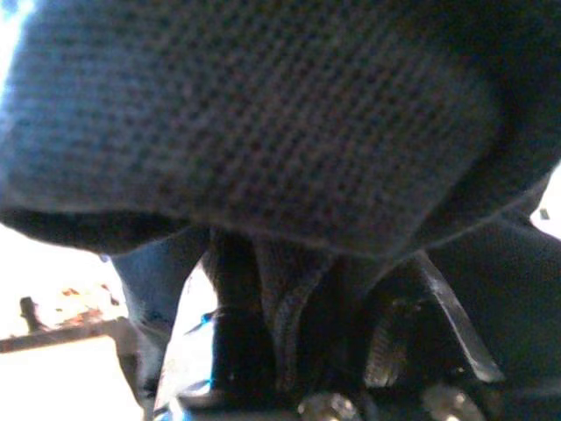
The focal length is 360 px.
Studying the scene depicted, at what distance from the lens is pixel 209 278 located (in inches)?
2.26

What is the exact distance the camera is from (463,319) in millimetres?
57

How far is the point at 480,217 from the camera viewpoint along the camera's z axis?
53 mm

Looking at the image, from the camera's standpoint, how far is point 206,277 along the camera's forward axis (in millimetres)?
58

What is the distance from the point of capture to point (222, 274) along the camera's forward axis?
0.185ft

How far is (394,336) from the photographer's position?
0.189ft

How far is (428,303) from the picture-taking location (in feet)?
0.18

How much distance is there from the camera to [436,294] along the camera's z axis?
0.184 ft

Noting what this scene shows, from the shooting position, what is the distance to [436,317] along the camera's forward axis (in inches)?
2.19
